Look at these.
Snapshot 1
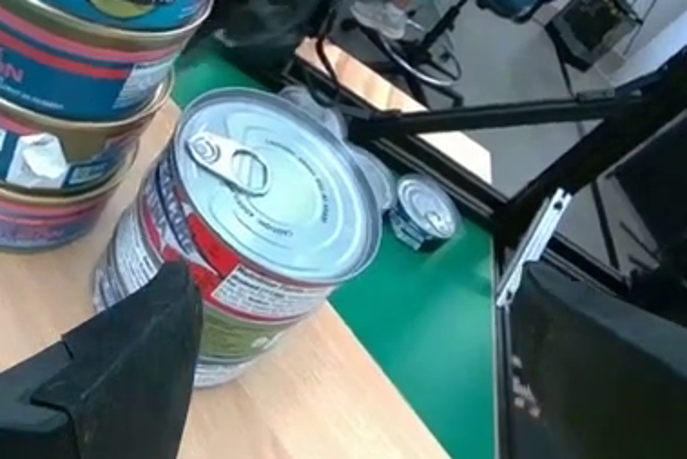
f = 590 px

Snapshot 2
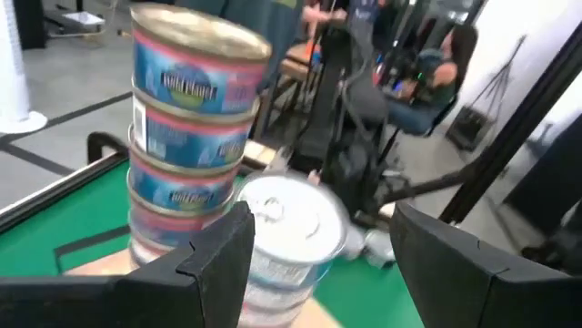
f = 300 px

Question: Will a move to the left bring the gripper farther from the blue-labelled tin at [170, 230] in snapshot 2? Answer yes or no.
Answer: no

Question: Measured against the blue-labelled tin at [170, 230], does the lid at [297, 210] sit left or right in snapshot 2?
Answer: right

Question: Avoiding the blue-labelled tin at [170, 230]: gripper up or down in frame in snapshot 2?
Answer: up

